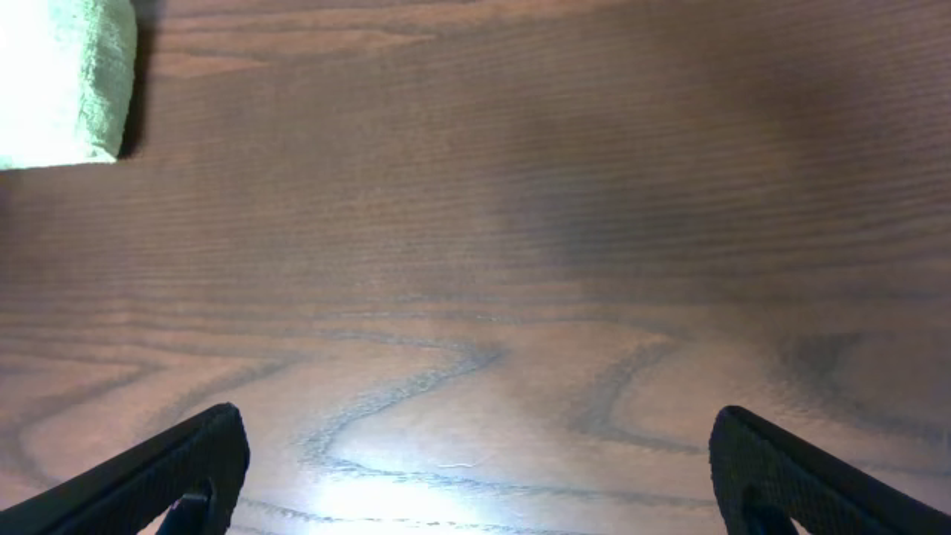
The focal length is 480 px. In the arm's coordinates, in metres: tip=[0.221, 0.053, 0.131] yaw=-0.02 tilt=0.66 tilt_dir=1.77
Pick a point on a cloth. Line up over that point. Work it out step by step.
Cloth: at (67, 37)
Where the gripper would land: (521, 400)
Gap right in the image ≈ -0.248 m
Gap up in the image ≈ 0.195 m
Image right, in the arm's axes = (cos(yaw), sin(yaw)) = (cos(-0.02), sin(-0.02)) = (1.000, -0.020)
Image up, in the arm's axes = (-sin(yaw), cos(yaw)) = (0.020, 1.000)
Move = gap right · image right + gap up · image up = -0.248 · (1.000, -0.020) + 0.195 · (0.020, 1.000) = (-0.244, 0.200) m
Goal = tip + move = (0.221, 0.053) + (-0.244, 0.200) = (-0.023, 0.253) m
Distance to move = √((-0.244)² + 0.200²) = 0.315 m
Already lined up (within 0.02 m)? 0.315 ≥ 0.02, so no
